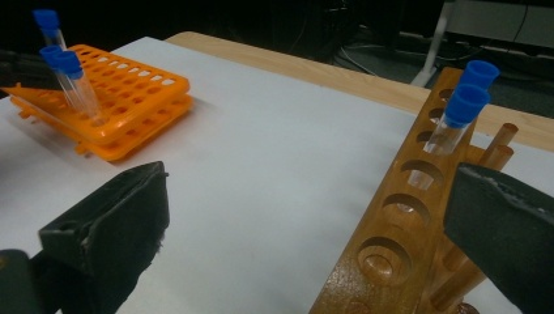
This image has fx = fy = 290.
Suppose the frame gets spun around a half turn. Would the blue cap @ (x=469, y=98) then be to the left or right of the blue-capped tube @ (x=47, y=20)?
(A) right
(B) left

B

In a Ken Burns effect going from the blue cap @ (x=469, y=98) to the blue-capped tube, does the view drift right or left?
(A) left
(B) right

A

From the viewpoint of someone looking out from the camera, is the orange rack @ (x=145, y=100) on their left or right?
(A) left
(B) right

A

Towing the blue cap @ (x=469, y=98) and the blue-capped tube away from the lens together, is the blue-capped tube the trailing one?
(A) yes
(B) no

B

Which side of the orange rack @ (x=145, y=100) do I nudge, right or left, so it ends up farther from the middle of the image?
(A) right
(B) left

A

